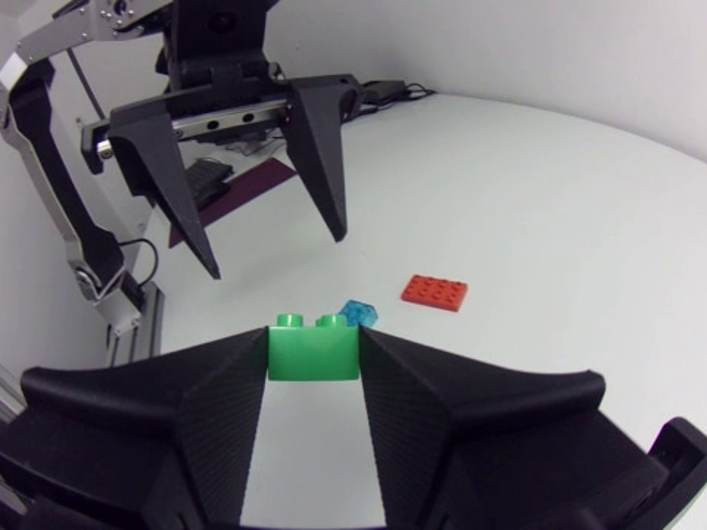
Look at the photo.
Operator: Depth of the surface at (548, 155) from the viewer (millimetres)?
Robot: Roughly 467 millimetres from the viewpoint.
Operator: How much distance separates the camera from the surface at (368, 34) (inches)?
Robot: The surface at (368, 34) sits about 40.1 inches away.
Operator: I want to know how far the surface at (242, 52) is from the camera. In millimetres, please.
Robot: Roughly 142 millimetres from the viewpoint.
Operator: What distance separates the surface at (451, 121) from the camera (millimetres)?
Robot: That's 707 millimetres.
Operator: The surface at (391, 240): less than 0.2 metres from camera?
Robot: no
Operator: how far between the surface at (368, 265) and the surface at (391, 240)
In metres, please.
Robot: Somewhere around 0.050 metres.
